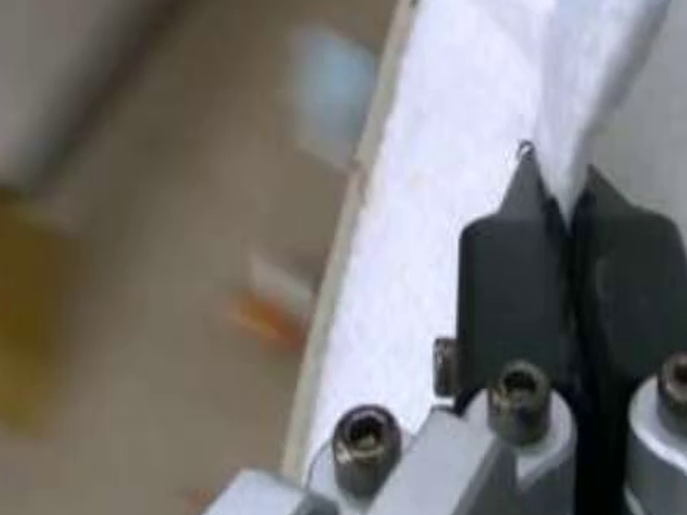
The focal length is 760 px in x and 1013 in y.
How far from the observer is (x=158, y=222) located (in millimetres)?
1106

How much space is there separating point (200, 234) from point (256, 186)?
0.10m

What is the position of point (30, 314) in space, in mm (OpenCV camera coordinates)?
(-433, 57, 1168)

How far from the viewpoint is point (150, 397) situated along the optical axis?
35.02 inches

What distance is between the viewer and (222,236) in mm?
930

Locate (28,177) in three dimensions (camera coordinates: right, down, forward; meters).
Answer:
(-0.589, -0.121, 1.566)

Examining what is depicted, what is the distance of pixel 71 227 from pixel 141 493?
694 millimetres

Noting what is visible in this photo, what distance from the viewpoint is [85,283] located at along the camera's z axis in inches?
48.32

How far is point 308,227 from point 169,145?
1.633 feet

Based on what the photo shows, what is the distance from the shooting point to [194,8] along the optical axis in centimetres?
144.6

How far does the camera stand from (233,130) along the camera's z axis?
1052 millimetres

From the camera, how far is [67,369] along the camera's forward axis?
3.671 ft

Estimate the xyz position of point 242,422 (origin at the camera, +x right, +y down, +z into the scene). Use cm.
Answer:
(-8.7, 11.1, 72.3)

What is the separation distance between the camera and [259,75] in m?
1.06

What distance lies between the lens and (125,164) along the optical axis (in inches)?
52.38
